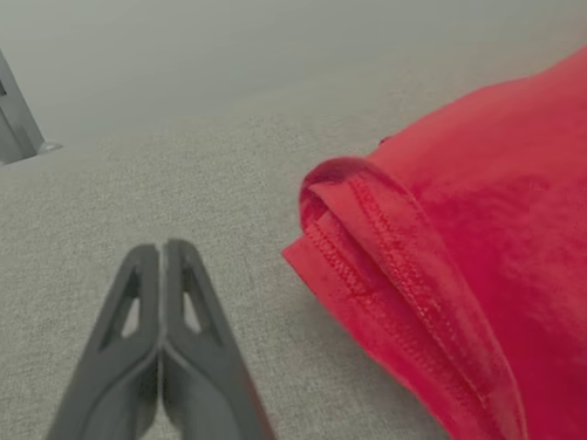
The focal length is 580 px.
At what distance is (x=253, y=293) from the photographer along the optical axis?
0.266 m

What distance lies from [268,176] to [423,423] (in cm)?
17.0

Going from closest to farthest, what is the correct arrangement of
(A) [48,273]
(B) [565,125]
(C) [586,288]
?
(C) [586,288]
(B) [565,125]
(A) [48,273]

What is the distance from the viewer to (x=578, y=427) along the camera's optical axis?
0.179 m

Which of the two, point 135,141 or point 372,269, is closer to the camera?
point 372,269

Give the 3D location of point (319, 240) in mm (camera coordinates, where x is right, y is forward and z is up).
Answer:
(9, 220, -7)

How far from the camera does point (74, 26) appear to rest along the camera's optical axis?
25.69 inches

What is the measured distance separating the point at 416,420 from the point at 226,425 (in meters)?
0.160

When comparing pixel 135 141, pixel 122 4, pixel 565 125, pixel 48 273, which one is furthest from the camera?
pixel 122 4

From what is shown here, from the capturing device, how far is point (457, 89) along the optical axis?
0.392 meters

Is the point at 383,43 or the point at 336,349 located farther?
the point at 383,43

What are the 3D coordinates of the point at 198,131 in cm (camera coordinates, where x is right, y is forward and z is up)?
(-6.8, 41.6, 6.4)

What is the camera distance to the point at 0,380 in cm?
24.4

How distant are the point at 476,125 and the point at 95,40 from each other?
56.0 cm

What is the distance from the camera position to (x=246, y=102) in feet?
1.454

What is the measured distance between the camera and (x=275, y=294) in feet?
0.869

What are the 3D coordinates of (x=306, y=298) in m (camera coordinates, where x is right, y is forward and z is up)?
(0.005, 0.260, -0.034)

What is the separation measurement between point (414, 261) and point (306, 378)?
64 mm

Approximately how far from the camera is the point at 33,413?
0.229 meters

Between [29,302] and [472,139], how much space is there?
0.218 meters

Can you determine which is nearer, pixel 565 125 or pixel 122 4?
pixel 565 125

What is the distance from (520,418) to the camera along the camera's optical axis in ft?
0.569

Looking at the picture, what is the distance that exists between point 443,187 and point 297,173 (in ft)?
0.421
